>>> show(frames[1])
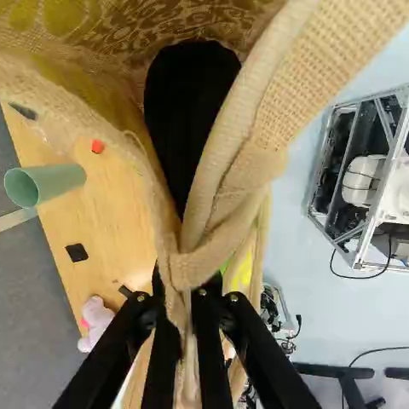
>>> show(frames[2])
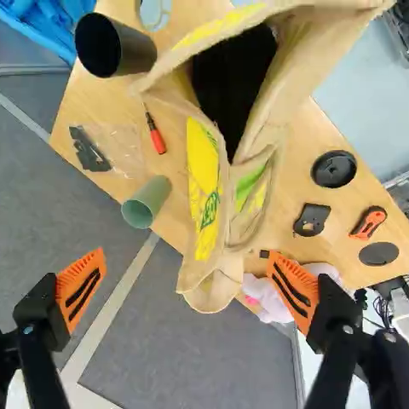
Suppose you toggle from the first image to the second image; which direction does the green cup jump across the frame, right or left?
Right
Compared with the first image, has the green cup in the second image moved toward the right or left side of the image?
Right
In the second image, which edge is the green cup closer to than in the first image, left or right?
Right
